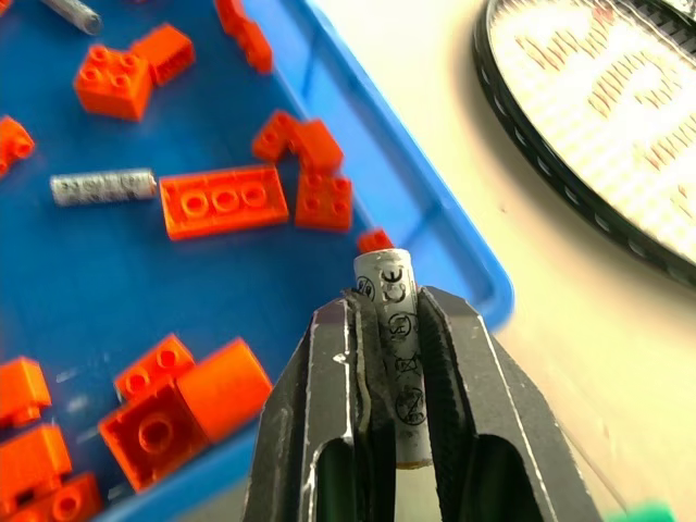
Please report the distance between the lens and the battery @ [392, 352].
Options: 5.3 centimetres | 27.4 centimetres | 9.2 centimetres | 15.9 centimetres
9.2 centimetres
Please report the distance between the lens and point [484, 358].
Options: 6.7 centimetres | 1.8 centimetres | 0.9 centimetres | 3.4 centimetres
6.7 centimetres
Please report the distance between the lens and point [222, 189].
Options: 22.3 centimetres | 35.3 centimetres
22.3 centimetres
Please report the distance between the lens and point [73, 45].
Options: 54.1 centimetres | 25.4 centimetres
25.4 centimetres
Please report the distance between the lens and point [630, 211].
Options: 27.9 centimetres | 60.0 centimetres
27.9 centimetres
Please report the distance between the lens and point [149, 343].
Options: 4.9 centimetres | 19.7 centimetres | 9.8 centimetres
19.7 centimetres
